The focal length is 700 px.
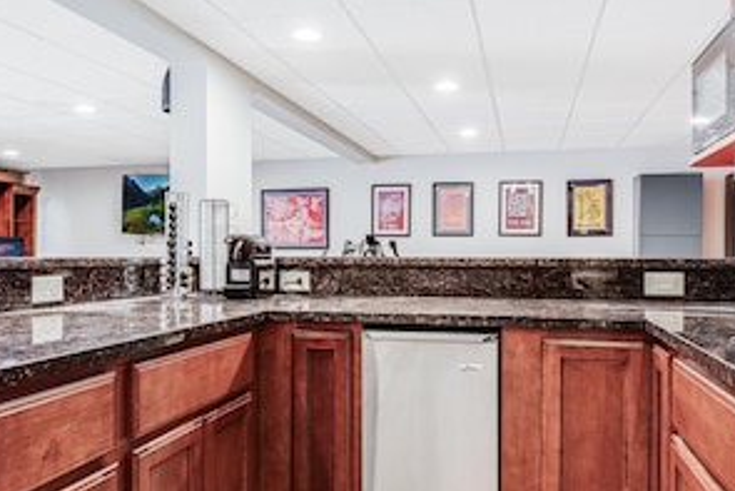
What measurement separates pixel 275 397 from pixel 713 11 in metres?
2.89

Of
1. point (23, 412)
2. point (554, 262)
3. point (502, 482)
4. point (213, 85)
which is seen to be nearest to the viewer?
point (23, 412)

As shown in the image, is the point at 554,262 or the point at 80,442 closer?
the point at 80,442

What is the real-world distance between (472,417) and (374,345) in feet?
1.14

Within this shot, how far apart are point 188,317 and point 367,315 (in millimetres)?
517

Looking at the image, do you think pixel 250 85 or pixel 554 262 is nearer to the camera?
pixel 554 262

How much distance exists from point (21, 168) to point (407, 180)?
5342 millimetres

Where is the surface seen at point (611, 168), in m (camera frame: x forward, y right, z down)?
(8.25, 2.88, -0.91)

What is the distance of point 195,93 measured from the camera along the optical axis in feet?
13.2

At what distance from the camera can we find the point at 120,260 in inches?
99.3

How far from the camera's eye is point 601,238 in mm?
8255

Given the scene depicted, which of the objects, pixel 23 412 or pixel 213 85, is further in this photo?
pixel 213 85

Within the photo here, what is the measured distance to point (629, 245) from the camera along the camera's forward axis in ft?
26.9

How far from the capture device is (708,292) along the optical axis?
241 cm

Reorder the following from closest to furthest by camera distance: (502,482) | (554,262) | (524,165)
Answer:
(502,482)
(554,262)
(524,165)

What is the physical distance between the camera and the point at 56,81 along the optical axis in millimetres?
4920

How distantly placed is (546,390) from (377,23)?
2.35m

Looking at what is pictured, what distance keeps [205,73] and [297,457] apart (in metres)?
2.62

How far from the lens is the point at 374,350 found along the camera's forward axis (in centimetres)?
205

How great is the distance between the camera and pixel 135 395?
4.81ft

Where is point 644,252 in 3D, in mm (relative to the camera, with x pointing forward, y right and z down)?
(8106, 3212, 90)

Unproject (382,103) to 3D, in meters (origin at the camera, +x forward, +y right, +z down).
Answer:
(5.55, 0.12, -1.13)

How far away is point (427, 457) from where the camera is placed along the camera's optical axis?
2.02 meters
